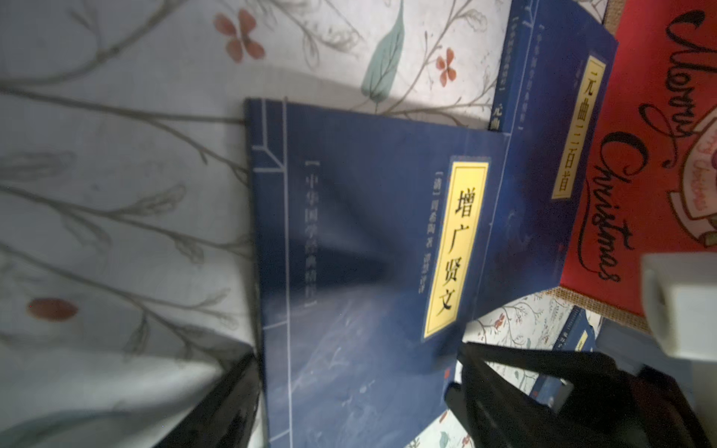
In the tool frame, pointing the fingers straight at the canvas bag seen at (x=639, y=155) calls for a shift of 8 inches to the right and 2 inches up.
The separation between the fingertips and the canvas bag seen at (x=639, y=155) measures 10 inches.
